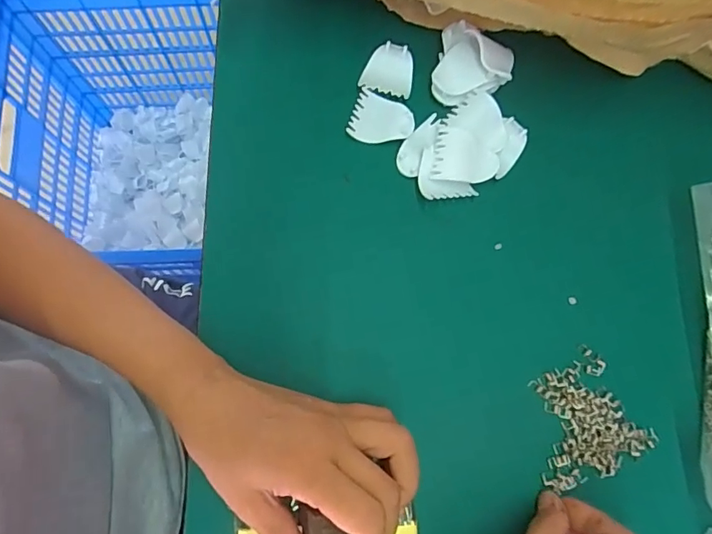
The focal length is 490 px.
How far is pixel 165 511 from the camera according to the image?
39.0cm

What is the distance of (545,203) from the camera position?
0.36 metres

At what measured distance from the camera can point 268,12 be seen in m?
0.37

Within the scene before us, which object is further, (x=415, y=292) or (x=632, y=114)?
(x=632, y=114)

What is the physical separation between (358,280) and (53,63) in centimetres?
87.3

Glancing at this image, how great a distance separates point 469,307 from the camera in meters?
0.34

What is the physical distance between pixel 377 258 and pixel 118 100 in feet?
3.00

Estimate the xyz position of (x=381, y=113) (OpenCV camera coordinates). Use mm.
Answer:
(18, -115, 367)

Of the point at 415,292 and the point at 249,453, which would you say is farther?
the point at 415,292

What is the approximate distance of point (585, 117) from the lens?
0.38 metres

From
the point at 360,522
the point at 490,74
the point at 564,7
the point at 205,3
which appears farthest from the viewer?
the point at 205,3

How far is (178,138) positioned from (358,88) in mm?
769

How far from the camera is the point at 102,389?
35.9 centimetres

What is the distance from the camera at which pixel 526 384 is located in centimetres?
33.5

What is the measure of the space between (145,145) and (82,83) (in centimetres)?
16.4

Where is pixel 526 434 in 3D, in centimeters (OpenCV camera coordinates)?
(11.0, 10.9, 32.7)

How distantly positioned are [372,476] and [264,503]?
61mm

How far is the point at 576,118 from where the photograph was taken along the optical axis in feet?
1.24

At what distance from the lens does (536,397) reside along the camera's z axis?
0.33m

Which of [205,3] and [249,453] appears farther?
[205,3]

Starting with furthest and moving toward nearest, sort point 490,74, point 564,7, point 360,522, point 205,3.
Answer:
point 205,3 > point 490,74 > point 564,7 > point 360,522

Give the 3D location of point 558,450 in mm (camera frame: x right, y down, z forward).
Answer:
(130, 119, 326)

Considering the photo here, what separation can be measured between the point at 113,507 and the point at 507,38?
0.47m
